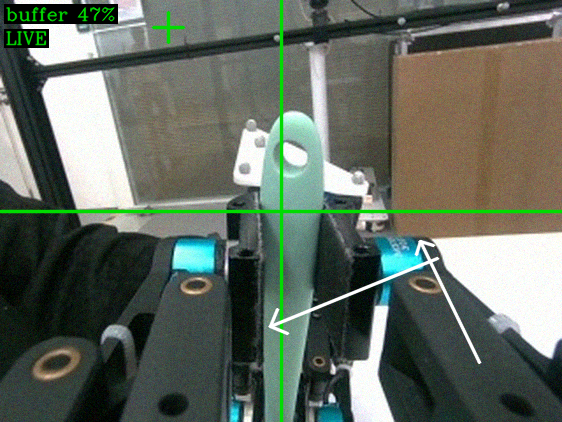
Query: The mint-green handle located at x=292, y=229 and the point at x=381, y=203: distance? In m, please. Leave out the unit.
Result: 2.23
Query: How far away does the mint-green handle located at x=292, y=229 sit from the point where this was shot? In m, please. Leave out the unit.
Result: 0.10
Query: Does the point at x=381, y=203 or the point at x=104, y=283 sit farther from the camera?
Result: point at x=381, y=203
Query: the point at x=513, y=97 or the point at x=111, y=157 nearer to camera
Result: point at x=513, y=97
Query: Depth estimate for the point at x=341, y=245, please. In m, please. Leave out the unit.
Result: 0.09
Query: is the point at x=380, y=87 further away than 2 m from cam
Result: yes
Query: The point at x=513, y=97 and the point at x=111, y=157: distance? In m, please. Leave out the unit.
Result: 2.43
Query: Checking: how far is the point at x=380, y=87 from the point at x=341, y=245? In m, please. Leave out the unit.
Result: 2.58
